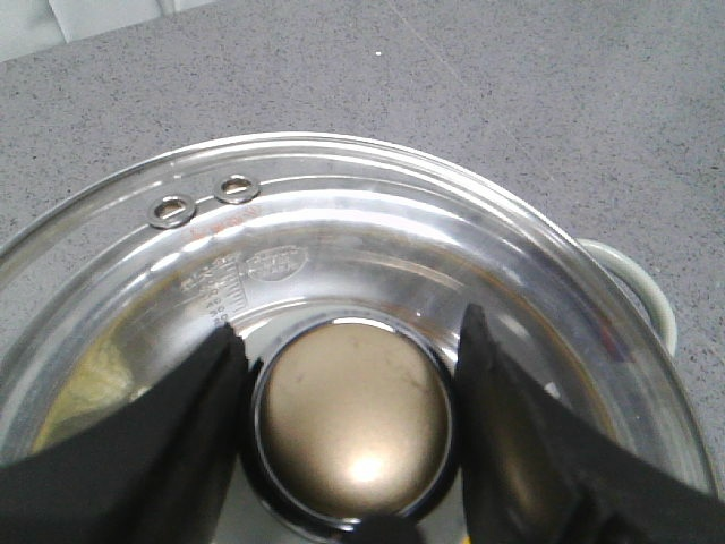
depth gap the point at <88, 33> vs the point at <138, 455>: 16.2 inches
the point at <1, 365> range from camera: 5.6 inches
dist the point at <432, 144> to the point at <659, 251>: 7.2 inches
